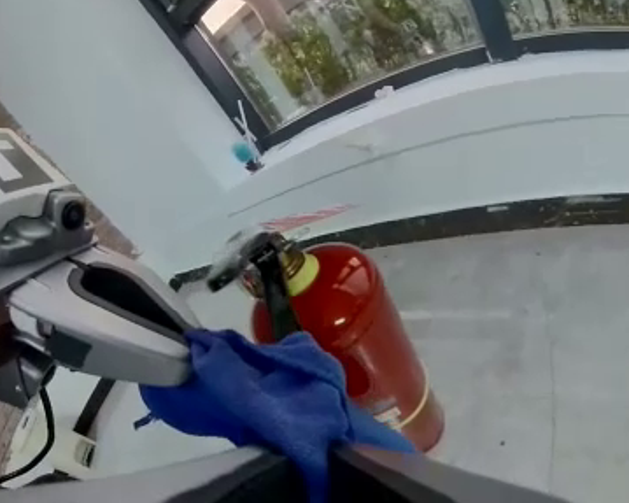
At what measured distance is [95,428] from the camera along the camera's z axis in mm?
1070

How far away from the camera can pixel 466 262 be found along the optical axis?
25.85 inches

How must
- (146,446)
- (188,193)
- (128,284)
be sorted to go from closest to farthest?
(128,284) → (146,446) → (188,193)

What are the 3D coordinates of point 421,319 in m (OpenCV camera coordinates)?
(0.260, 0.158, 0.596)

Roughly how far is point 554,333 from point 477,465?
302 millimetres

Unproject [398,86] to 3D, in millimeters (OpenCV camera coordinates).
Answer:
(258, -533, 791)

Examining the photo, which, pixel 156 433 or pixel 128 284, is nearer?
pixel 128 284

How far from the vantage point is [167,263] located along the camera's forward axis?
1.650 meters

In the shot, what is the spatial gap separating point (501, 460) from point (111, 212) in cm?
212.4

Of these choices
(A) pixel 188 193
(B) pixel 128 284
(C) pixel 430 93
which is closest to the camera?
(B) pixel 128 284

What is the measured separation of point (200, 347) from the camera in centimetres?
11.2

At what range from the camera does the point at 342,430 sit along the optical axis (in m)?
0.090

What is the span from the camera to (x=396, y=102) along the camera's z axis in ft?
2.187

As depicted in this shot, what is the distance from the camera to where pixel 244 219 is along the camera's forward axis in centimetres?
106.5

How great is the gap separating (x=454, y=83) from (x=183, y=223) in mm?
1237

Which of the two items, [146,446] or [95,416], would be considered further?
[95,416]

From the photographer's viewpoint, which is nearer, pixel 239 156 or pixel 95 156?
pixel 239 156

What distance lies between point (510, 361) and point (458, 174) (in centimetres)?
46.1

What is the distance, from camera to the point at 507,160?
550 millimetres

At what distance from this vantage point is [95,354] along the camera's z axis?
0.098 meters

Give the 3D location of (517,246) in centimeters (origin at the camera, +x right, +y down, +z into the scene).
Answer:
(53.1, -3.6, 60.3)

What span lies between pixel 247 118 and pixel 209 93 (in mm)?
183

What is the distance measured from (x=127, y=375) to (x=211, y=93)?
1.176 metres
